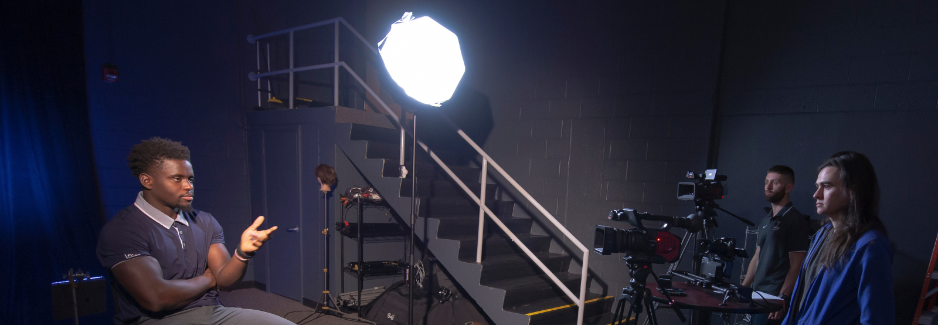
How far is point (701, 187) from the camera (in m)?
2.223
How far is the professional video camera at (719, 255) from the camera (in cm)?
209.4
